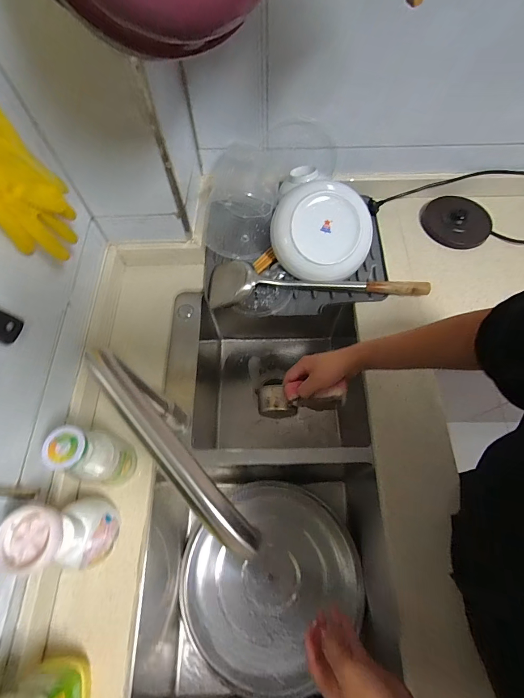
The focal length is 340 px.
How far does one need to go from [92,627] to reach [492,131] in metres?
1.073

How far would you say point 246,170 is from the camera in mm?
723

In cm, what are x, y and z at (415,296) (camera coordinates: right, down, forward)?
(29.9, -10.2, 67.0)

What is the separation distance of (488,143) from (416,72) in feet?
0.776

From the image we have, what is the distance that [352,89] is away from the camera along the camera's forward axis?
23.28 inches

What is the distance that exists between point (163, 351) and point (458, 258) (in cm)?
62.6

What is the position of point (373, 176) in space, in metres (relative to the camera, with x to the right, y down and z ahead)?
(0.240, -0.374, 0.746)

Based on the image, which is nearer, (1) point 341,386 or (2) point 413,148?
(1) point 341,386

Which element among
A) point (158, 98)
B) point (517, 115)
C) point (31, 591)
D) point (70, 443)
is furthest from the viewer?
point (517, 115)

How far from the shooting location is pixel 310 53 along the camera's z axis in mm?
531

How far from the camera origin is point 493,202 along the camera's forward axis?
0.784 metres

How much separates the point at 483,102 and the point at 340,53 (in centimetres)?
29.7

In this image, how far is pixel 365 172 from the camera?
73.9 centimetres

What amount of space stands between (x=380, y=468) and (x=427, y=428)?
0.329 ft

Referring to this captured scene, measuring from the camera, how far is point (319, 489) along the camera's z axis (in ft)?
2.303

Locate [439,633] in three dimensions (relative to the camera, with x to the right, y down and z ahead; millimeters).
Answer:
(222, 357, 432)

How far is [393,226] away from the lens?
73.7cm

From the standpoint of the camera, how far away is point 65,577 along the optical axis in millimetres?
482

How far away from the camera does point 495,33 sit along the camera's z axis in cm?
52.8

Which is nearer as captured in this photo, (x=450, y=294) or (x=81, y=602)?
(x=81, y=602)

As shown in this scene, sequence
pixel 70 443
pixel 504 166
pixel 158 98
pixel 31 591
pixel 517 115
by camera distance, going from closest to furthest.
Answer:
pixel 70 443 → pixel 31 591 → pixel 158 98 → pixel 517 115 → pixel 504 166

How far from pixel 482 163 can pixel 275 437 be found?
28.81 inches

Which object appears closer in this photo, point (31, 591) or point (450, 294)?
point (31, 591)
